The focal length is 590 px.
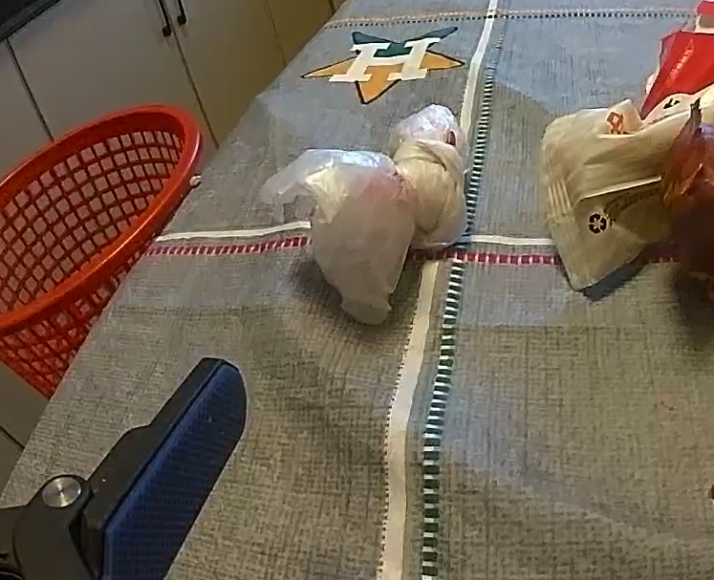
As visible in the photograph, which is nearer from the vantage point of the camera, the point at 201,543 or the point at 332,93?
the point at 201,543

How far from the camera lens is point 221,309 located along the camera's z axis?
0.229 m

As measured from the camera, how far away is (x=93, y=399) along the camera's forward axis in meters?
0.214

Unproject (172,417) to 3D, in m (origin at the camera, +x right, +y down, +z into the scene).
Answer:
(-0.032, 0.022, 0.096)

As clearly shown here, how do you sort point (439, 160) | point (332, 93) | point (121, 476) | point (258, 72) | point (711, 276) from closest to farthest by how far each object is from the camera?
point (121, 476), point (711, 276), point (439, 160), point (332, 93), point (258, 72)

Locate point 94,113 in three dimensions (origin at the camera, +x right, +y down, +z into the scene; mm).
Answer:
(-473, -280, 922)

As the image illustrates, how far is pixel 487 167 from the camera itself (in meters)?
0.253

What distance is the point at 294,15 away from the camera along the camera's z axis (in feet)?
5.017

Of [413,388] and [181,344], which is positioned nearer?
[413,388]

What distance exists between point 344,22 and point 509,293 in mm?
304

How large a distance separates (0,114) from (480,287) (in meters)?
0.828

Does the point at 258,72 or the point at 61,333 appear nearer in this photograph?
the point at 61,333

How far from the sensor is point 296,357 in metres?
0.200

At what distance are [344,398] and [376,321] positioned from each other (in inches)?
1.29

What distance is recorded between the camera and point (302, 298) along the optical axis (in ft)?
0.718

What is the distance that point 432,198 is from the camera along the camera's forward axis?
20.9 cm

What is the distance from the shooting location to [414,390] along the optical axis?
0.181 m

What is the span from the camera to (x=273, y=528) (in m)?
0.163

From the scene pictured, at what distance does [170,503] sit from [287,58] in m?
1.599

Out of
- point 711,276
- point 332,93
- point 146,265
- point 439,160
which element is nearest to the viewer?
point 711,276

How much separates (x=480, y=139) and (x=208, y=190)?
0.454ft

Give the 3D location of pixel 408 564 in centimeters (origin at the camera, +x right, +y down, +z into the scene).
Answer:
(1.0, 7.4, 14.5)

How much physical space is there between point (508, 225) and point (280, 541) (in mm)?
145
